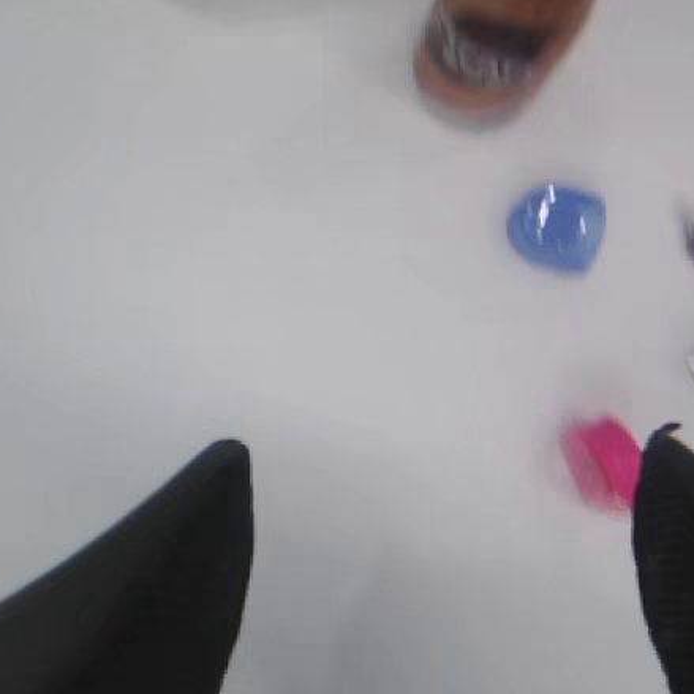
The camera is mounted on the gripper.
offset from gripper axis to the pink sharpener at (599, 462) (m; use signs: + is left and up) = (-0.06, -0.09)
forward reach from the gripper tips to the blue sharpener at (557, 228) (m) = 0.21
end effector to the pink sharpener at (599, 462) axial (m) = 0.15
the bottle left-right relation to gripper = right
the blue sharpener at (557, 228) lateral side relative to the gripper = right
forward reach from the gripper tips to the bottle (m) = 0.18
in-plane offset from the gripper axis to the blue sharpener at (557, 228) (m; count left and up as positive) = (-0.05, -0.02)
